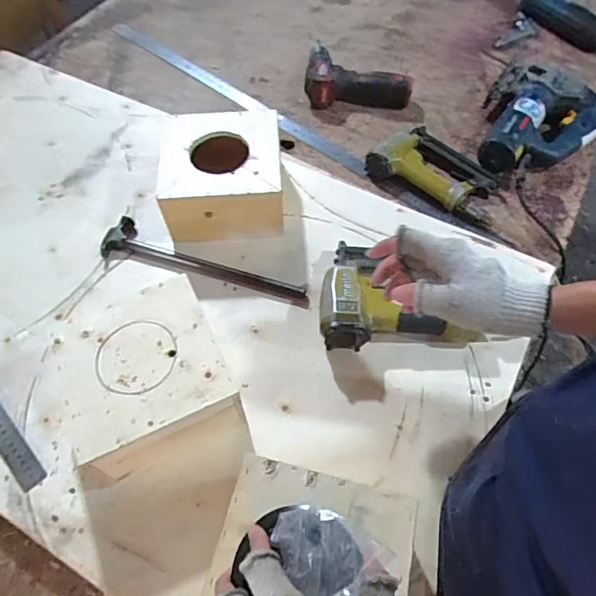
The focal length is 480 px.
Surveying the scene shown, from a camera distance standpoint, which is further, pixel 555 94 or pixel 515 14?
pixel 515 14

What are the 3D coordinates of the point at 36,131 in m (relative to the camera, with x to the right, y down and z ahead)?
(-0.456, -0.290, 0.844)

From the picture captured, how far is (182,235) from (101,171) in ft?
0.677

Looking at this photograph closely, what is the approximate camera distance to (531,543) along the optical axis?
0.304 metres

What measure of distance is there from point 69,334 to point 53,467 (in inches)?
6.04

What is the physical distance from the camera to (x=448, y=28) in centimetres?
100.1

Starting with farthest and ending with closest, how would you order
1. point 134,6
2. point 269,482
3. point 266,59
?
point 134,6 > point 266,59 > point 269,482

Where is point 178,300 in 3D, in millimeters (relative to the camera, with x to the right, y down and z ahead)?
(-136, 2, 554)

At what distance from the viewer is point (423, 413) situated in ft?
1.877

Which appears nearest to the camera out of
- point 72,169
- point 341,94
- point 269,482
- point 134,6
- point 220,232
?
point 269,482

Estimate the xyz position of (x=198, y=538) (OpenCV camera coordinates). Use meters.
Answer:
(-0.105, 0.254, 0.511)

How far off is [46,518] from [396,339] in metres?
0.447

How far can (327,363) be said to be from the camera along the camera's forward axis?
0.608 m

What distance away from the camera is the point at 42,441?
55.9 cm

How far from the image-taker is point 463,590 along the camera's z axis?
401 millimetres

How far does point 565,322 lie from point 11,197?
2.587 feet

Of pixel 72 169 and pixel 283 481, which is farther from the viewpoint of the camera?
pixel 72 169

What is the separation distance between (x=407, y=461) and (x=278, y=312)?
24.4 centimetres

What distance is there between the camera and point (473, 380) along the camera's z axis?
594mm

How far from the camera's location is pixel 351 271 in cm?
62.3

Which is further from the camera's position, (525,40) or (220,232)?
(525,40)

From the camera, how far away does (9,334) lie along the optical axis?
24.88 inches

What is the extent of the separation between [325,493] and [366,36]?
0.910 metres
